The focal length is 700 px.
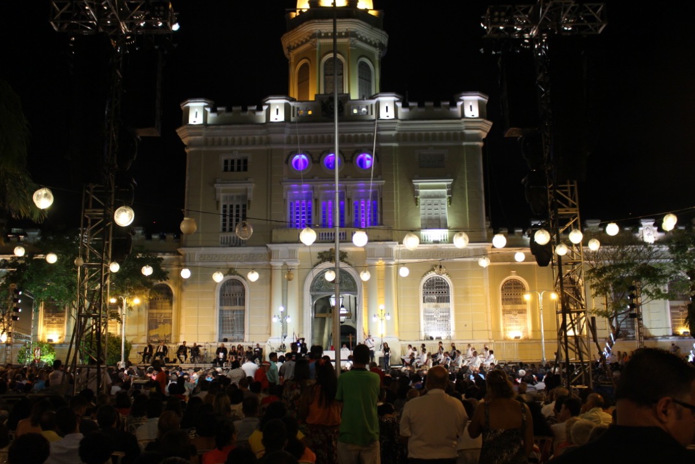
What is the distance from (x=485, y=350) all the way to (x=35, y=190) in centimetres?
2221

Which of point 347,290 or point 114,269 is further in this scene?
point 347,290

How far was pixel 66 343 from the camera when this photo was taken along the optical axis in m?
34.7

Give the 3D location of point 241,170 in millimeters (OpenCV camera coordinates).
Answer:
(-5326, -3084, 35173)

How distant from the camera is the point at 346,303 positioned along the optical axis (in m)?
34.3

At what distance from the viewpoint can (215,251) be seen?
113 feet

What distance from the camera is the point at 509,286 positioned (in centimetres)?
3542

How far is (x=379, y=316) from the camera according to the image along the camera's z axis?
1293 inches

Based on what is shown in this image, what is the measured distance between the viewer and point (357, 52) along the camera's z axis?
37.1m

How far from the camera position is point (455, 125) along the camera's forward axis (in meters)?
35.1

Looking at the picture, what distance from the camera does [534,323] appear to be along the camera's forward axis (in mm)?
34595

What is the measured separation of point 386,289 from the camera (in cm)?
3321

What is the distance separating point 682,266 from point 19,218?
1180 inches

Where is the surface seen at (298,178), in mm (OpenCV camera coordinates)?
(-2401, -2637, 34488)

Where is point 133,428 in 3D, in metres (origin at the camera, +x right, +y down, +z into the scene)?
(-2.55, 2.33, 8.24)

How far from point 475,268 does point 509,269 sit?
2342 millimetres

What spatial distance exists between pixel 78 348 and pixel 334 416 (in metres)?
8.24

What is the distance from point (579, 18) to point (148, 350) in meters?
23.4

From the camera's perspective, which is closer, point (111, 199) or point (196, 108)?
point (111, 199)

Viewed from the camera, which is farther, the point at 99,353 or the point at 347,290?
the point at 347,290

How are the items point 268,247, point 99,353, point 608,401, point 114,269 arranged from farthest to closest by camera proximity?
point 268,247 → point 114,269 → point 99,353 → point 608,401

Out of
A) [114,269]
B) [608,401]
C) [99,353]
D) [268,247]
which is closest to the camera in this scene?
[608,401]

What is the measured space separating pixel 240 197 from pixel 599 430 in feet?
102
